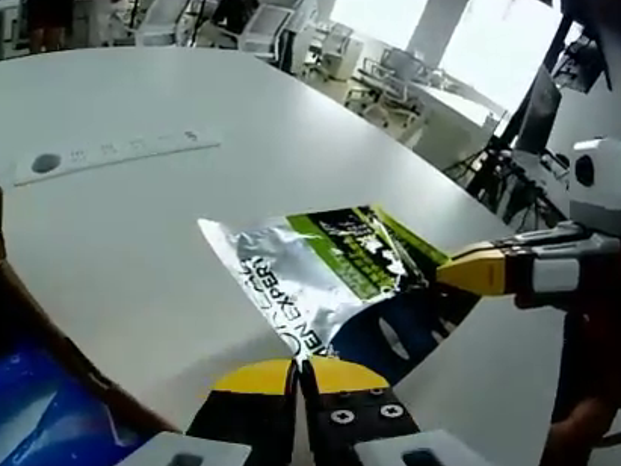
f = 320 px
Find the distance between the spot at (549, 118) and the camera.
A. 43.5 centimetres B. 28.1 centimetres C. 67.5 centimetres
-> C. 67.5 centimetres
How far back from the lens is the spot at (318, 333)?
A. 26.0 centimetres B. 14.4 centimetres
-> B. 14.4 centimetres
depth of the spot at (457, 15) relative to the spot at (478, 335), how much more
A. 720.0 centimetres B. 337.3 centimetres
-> B. 337.3 centimetres
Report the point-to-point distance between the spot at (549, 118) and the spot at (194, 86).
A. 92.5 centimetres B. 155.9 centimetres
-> A. 92.5 centimetres
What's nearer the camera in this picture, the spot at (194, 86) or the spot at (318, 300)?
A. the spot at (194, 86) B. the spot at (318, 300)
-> B. the spot at (318, 300)
